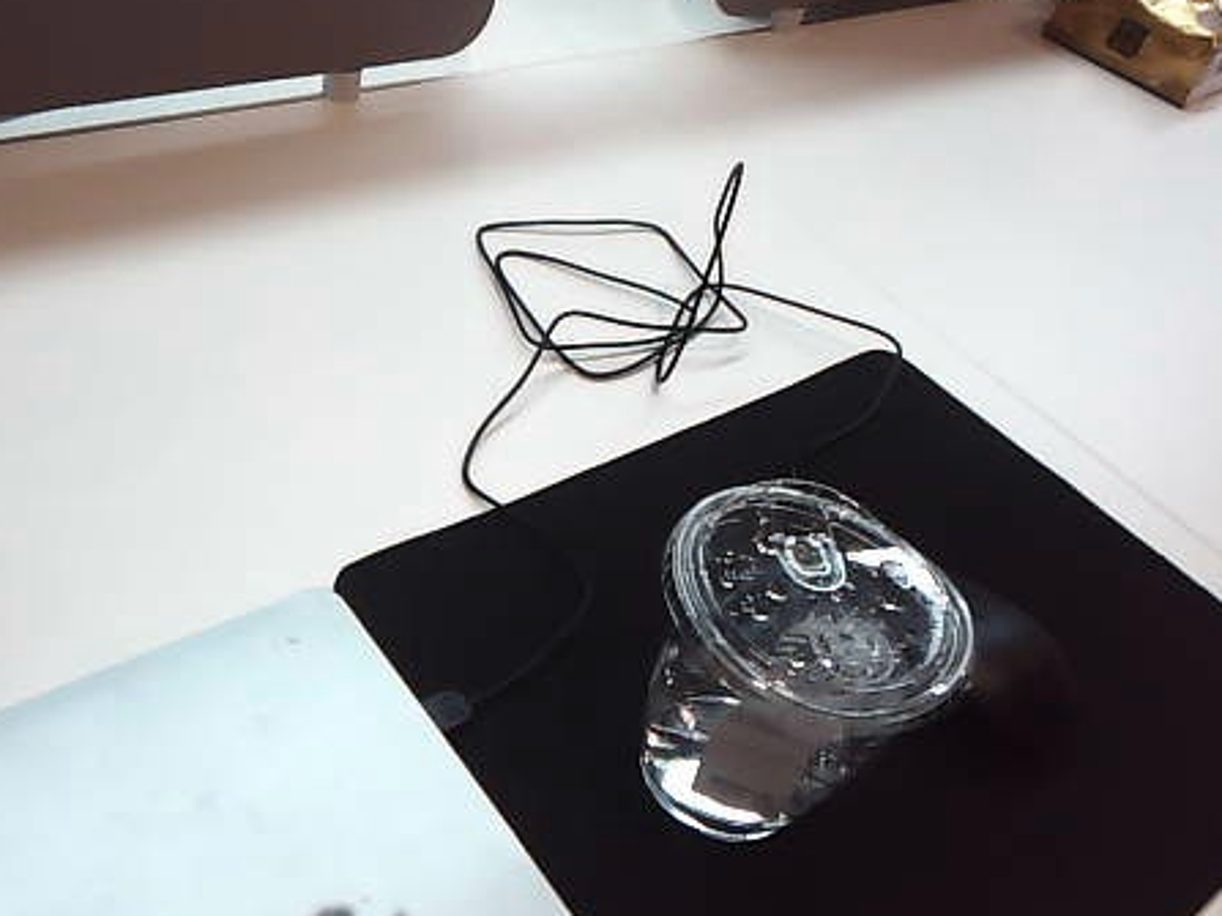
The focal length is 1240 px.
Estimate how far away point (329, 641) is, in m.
0.46
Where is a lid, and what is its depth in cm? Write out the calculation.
Position in the image: (802, 591)
Opposite edges: (692, 510), (938, 702)
Apparent span = sqrt((938 - 692)**2 + (702 - 510)**2) = 312 px
True span ~ 9.3 cm
Distance = focal length * true span / apparent span = 1240 * 9.3 / 312 = 37.0 cm
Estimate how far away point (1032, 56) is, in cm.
104.6
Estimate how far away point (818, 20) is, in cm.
101.8
